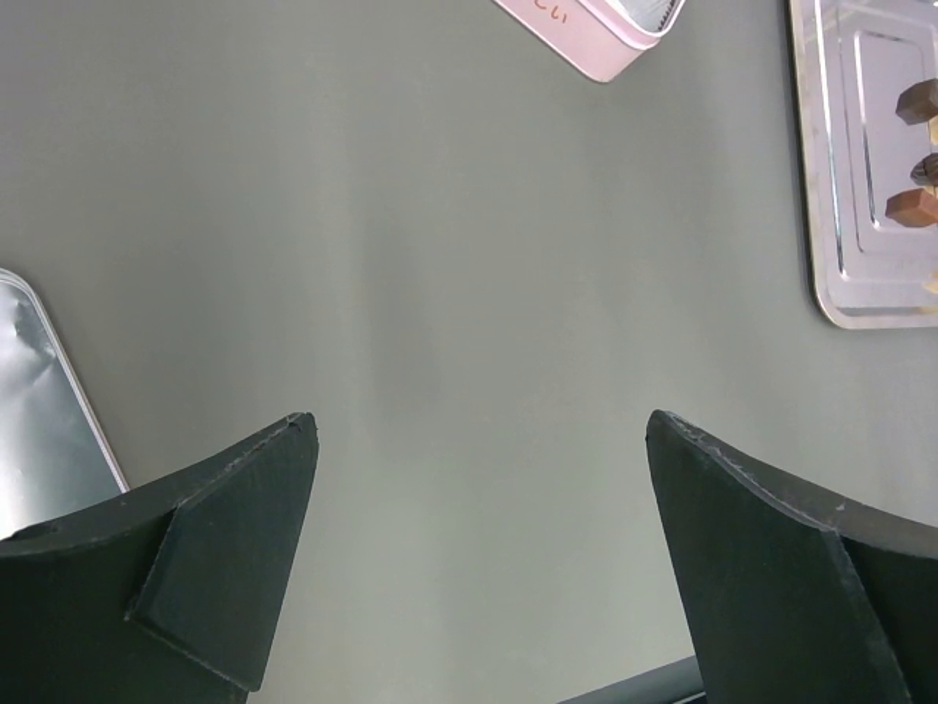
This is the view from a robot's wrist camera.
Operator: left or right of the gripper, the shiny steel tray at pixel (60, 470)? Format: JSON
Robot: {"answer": "left"}
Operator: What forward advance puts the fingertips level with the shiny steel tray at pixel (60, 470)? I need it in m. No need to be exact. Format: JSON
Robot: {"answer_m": 0.05}
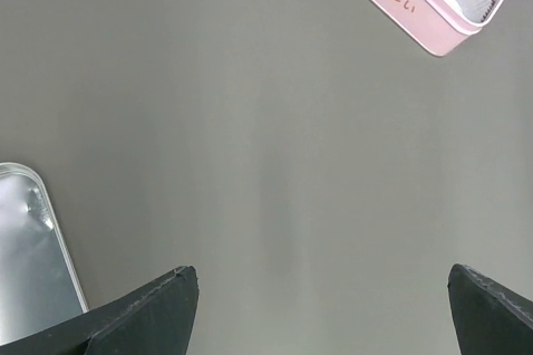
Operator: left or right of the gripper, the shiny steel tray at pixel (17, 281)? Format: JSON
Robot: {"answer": "left"}
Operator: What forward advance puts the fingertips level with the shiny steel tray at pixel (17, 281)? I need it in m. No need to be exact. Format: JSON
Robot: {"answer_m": 0.07}
